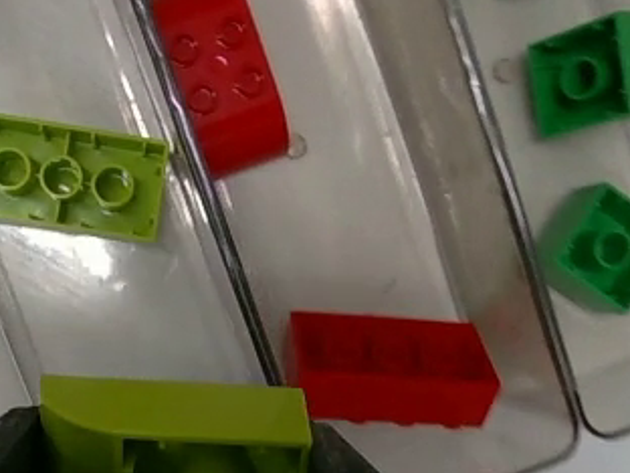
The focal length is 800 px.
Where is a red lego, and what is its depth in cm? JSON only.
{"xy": [204, 17], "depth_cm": 24.9}
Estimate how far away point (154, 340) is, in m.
0.275
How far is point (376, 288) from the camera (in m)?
0.278
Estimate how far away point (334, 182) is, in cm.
27.5
